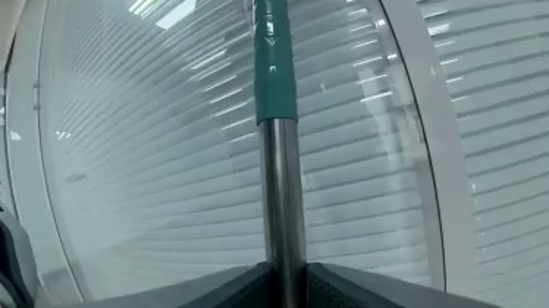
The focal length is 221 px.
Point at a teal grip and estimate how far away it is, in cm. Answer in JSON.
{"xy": [270, 54], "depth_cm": 11.7}
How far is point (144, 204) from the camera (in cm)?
35.4
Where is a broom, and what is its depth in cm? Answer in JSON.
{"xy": [283, 187], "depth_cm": 10.6}
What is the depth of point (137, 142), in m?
0.347
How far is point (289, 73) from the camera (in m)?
0.117
